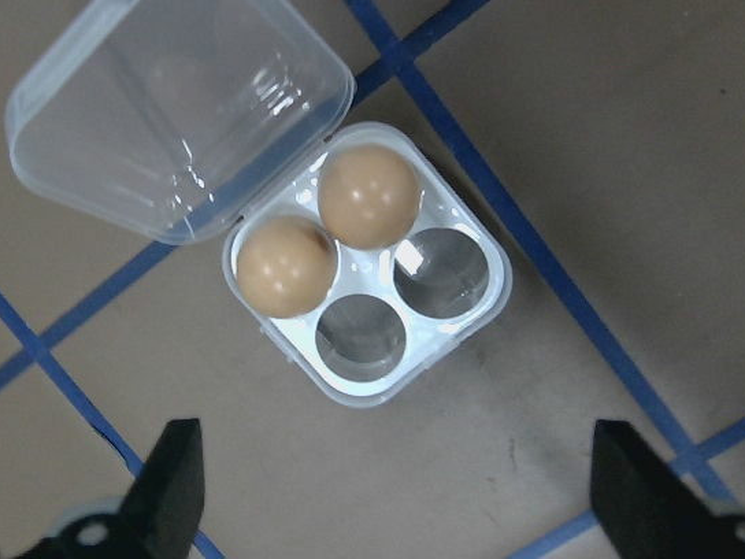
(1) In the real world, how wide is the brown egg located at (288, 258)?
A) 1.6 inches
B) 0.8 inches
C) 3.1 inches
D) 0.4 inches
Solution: A
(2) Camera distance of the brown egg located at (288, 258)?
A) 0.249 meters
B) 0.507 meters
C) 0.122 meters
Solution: A
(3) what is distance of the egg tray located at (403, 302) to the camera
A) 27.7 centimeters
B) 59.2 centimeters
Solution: A
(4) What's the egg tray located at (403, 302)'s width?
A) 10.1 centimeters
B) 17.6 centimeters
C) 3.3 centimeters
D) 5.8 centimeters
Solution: A
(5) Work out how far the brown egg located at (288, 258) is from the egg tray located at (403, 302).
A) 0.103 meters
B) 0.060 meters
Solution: B
